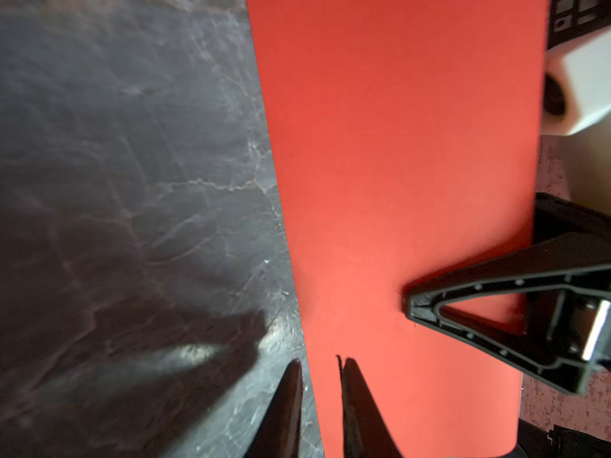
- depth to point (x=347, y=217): 10.9 cm.
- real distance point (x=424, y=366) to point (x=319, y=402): 5.7 cm.
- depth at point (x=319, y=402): 12.8 cm.
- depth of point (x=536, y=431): 36.5 cm.
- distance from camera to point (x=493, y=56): 9.1 cm.
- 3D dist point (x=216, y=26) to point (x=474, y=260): 13.4 cm.
